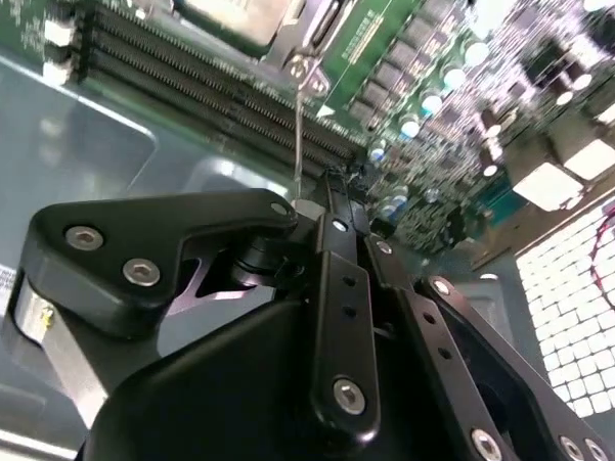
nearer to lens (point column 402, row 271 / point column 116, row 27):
point column 402, row 271
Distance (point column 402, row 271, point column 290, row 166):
115mm
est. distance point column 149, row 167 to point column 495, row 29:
162mm
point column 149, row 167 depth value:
195mm
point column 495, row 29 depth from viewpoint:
155mm
